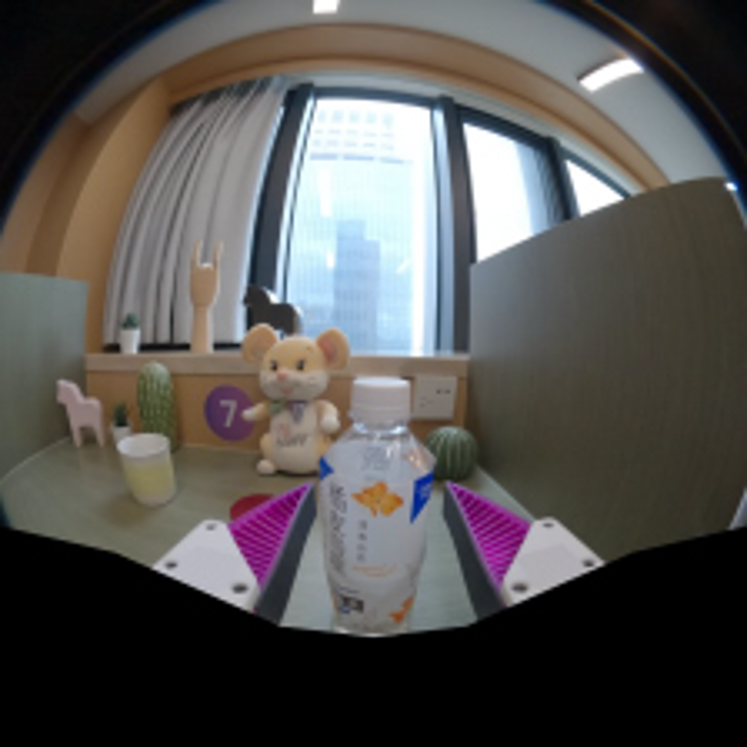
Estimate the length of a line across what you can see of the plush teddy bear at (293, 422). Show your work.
Actual span ≈ 22.6 cm
Edge pixels: (291, 473), (297, 339)
Apparent span = √((297 - 291)² + (473 - 339)²) = 134 px
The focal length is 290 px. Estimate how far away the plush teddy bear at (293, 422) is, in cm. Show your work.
Depth = focal length · actual span / apparent span = 290 · 22.6 / 134 = 48.9 cm
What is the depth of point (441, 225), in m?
1.174
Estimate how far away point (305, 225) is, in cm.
109.9
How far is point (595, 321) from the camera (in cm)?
24.2
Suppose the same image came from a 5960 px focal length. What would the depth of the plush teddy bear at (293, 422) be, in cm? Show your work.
Depth = focal length · actual span / apparent span = 5960 · 22.6 / 134 = 1005.2 cm
